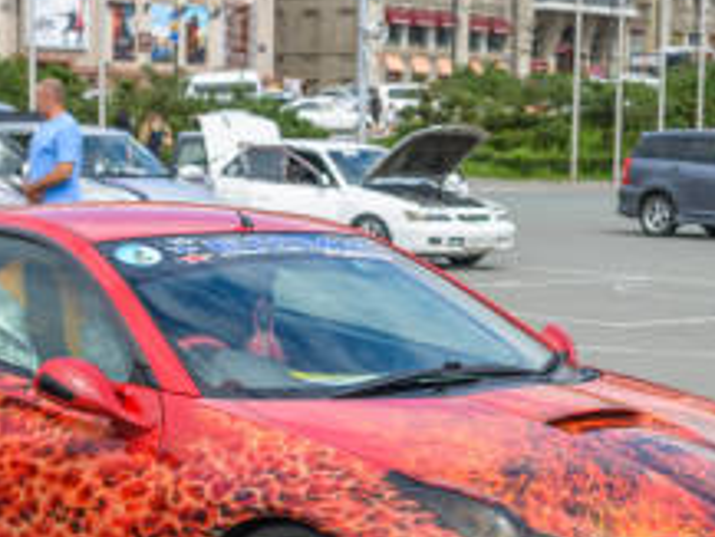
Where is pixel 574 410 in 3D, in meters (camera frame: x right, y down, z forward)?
(0.57, 0.37, 5.25)

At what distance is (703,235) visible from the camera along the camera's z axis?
32347 millimetres

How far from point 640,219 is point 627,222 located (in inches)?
132

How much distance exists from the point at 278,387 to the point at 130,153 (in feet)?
62.6

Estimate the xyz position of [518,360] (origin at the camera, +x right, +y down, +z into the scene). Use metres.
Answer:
(0.47, 0.27, 5.89)

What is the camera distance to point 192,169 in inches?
1075

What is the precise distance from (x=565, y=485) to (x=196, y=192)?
63.8 ft

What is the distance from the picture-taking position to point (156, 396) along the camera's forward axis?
5233 millimetres

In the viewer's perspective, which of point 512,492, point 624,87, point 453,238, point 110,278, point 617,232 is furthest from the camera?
point 624,87

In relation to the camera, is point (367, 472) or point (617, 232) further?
point (617, 232)

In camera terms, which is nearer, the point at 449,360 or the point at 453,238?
the point at 449,360

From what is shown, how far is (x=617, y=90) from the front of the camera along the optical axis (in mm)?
58544

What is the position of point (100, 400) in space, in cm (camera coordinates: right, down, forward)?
(-66, 34, 517)

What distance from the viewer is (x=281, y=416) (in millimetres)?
5030

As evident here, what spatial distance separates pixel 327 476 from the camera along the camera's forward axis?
4.76 m

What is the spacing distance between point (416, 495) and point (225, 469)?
0.56 metres

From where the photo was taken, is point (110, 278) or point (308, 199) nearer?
point (110, 278)

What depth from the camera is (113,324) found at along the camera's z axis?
5.48 metres

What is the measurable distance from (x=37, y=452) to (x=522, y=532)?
4.97 feet

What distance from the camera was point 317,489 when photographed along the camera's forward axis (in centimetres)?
474

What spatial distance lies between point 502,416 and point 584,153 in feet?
171

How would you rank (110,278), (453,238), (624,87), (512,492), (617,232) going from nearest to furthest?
(512,492) < (110,278) < (453,238) < (617,232) < (624,87)

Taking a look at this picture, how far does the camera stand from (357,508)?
4649 mm
